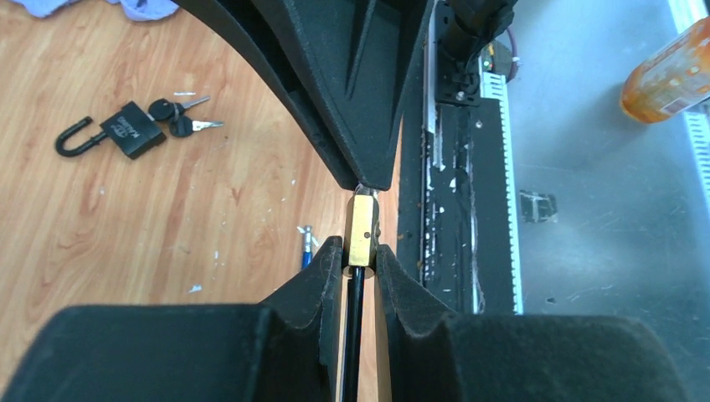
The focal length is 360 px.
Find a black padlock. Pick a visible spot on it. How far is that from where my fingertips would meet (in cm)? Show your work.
Where the fingertips would meet: at (359, 249), depth ≈ 14.9 cm
Black padlock: at (129, 127), depth ≈ 41.6 cm
Forward = object depth − fingertip depth = 41.6 − 14.9 = 26.7 cm
Right of the fingertips ≈ -26.9 cm
Down from the fingertips ≈ -10.8 cm
Distance = √(forward² + right² + down²) = √(26.7² + (-26.9)² + (-10.8)²) = 39.4 cm
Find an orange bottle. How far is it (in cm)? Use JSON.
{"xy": [666, 87], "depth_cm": 52.7}
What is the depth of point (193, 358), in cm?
3.2
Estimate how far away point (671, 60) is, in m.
0.51
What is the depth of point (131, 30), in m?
0.49
